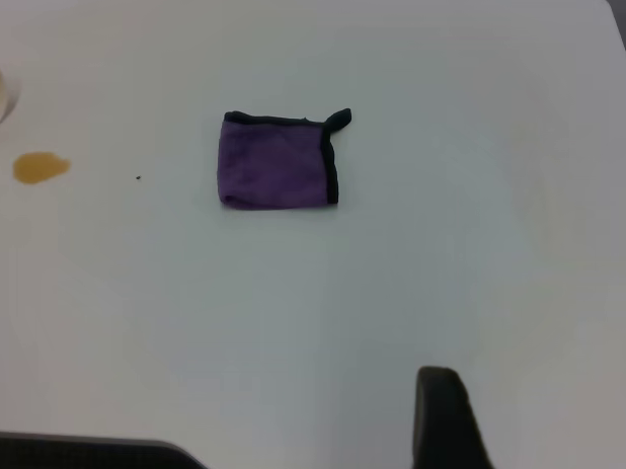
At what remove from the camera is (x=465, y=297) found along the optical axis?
1.744 feet

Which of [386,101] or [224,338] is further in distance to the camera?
[386,101]

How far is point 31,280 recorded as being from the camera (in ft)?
1.732

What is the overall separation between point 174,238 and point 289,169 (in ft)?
0.410

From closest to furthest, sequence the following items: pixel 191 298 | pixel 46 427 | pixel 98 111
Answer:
pixel 46 427 → pixel 191 298 → pixel 98 111

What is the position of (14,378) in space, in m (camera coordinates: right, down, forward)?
(-0.231, 0.112, 0.480)

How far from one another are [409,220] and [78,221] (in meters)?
0.303

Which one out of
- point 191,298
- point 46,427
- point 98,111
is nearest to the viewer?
point 46,427

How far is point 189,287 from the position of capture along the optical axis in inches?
20.80

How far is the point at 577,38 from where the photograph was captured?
72.1cm

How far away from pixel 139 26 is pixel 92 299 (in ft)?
1.138

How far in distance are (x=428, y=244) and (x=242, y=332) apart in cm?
18.6

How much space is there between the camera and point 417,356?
1.640ft

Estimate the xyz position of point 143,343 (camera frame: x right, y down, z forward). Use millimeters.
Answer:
(-137, 89, 499)

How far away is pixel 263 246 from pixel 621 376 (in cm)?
31.3

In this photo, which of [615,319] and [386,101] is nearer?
[615,319]

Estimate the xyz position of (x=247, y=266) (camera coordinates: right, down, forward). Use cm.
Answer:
(-5.8, 2.9, 54.1)

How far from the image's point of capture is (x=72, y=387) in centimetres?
47.8

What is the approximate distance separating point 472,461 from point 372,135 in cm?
55.7

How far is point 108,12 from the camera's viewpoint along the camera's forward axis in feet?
2.361

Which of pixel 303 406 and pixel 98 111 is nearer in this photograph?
pixel 303 406

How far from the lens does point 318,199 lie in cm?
57.0

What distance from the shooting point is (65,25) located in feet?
2.309
